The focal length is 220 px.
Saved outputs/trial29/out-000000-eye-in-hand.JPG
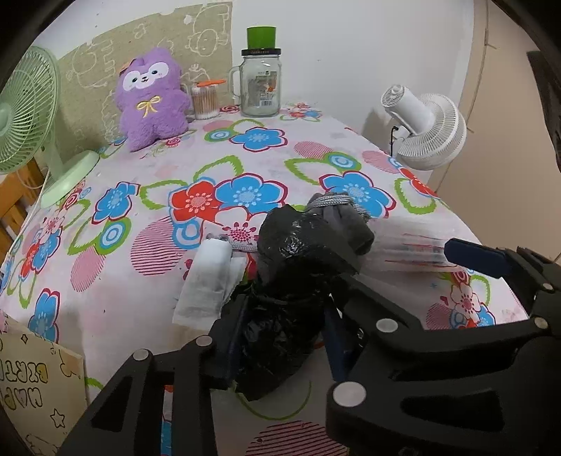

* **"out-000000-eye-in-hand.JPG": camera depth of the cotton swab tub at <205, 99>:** 0.339 m
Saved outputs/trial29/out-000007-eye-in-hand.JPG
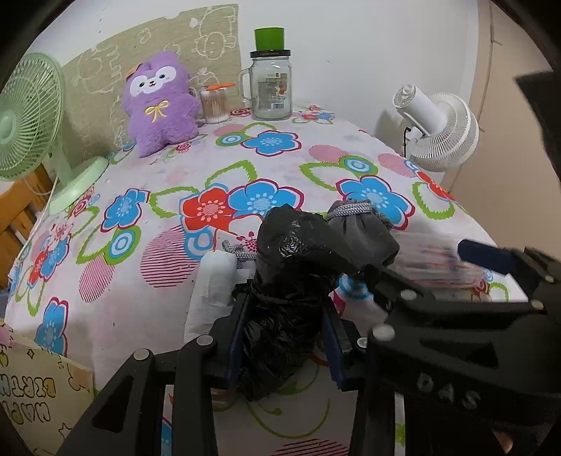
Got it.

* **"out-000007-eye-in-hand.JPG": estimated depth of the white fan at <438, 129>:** 0.440 m
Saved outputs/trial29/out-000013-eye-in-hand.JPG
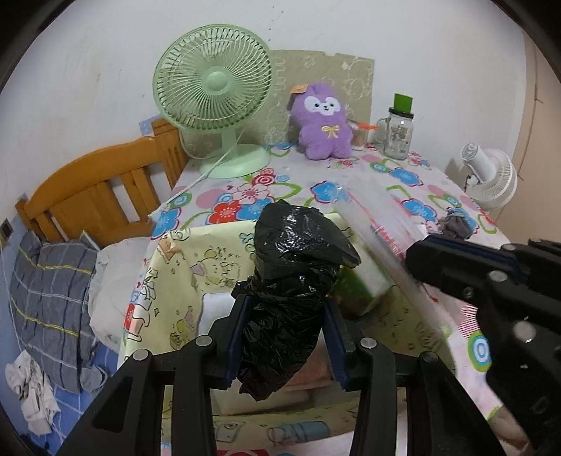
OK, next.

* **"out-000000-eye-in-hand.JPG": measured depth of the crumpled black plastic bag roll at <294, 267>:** 0.101 m
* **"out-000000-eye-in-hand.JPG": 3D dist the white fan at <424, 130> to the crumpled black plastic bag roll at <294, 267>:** 0.664 m
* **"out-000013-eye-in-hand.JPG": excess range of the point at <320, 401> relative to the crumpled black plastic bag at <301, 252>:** 0.047 m
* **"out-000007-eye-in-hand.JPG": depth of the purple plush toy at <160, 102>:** 0.260 m
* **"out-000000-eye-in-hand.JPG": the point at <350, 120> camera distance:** 0.599 m
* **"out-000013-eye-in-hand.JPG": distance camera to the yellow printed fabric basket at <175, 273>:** 0.173 m
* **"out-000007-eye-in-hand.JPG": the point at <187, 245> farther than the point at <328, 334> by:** 0.081 m
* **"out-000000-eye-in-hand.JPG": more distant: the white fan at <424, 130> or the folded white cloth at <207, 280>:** the white fan
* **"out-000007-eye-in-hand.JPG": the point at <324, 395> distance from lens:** 0.099 m
